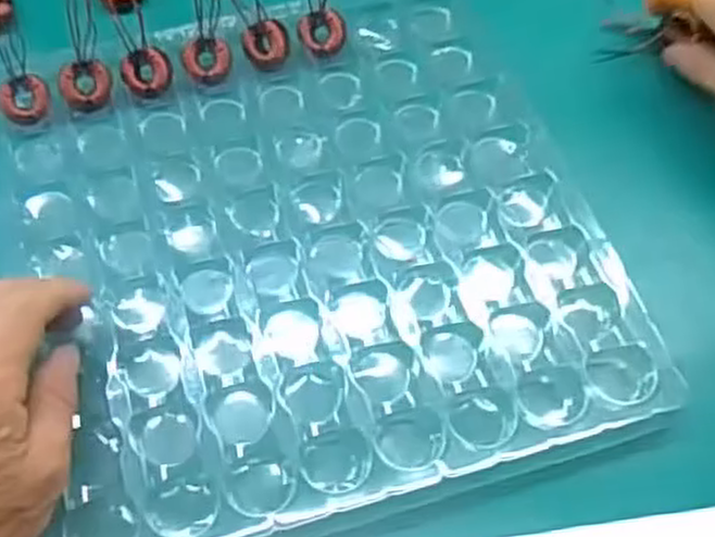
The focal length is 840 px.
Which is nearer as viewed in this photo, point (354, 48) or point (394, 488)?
point (394, 488)

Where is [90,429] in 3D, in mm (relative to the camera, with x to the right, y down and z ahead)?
(-120, 73, 373)

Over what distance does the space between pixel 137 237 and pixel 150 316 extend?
0.047m

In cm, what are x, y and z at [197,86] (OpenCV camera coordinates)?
(-8.9, -10.1, 46.6)

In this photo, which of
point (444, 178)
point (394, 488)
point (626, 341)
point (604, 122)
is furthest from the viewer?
point (604, 122)

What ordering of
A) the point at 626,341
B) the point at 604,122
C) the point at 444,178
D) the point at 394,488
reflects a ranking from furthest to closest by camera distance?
the point at 604,122 > the point at 444,178 > the point at 626,341 > the point at 394,488

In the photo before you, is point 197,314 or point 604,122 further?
point 604,122

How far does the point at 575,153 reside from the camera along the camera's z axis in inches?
20.66

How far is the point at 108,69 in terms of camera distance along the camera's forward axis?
0.459 metres

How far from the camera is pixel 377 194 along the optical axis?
450mm

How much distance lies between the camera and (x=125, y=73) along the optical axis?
18.10 inches

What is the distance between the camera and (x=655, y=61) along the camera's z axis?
501 mm

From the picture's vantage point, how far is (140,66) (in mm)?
464

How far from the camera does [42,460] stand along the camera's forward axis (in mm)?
327

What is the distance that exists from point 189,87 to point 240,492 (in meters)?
0.225

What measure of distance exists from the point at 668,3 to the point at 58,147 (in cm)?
34.0

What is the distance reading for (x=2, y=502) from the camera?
31.2cm

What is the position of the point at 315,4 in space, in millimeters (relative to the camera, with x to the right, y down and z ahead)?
(-24, -152, 488)

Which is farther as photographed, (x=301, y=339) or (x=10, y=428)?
(x=301, y=339)

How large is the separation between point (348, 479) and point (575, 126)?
0.879 ft

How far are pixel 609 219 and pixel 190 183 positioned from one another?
25.7cm

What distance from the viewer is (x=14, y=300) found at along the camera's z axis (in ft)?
1.077

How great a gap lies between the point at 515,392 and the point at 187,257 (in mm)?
173
